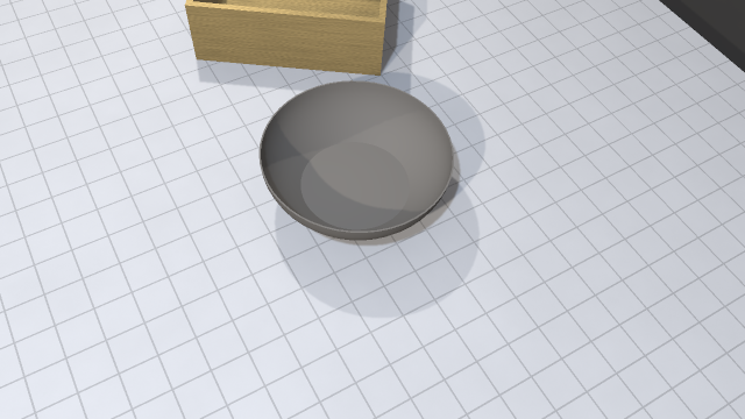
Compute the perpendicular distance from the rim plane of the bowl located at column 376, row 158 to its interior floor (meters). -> 0.040
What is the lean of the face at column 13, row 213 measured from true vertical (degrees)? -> 90
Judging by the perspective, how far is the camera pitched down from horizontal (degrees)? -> 56
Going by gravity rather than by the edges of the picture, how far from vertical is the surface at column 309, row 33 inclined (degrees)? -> 0
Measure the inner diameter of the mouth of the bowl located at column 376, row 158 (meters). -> 0.136
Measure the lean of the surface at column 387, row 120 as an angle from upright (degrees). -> 40
